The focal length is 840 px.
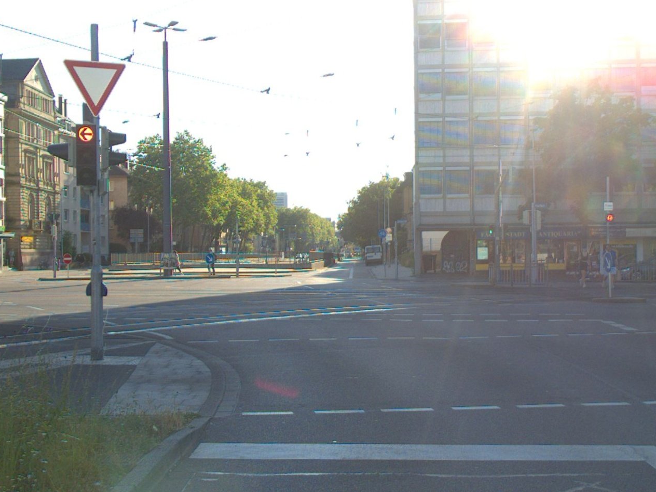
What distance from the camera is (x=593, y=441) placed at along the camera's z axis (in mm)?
6720

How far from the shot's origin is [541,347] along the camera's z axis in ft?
44.2

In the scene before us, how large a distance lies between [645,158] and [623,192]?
8.42ft

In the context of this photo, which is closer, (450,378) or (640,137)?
(450,378)

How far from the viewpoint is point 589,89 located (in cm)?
4800

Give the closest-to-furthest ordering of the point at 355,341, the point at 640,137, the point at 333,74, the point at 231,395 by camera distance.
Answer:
the point at 231,395, the point at 355,341, the point at 333,74, the point at 640,137

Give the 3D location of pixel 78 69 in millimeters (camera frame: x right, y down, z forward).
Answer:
(-3423, -2301, 11673)

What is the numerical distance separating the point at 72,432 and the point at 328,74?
14399 mm

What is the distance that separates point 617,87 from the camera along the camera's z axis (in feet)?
176

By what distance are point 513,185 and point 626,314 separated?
3595 centimetres

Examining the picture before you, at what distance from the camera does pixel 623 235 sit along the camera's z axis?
52.0m

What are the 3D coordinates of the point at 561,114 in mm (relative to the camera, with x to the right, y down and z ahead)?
(13679, -7318, 48441)

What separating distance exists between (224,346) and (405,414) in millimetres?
6264

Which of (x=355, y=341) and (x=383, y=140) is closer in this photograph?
(x=355, y=341)

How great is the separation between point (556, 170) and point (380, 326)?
37433 mm

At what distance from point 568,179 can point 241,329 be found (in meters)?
37.0

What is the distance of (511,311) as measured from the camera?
67.3 feet

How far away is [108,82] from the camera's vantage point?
38.8ft

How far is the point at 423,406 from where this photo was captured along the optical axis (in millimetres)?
8385

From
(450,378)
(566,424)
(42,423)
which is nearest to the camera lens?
(42,423)

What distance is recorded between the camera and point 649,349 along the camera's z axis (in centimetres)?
1297

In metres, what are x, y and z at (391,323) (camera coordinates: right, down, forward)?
(1.35, 1.57, 17.89)

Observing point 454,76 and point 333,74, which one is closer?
point 333,74
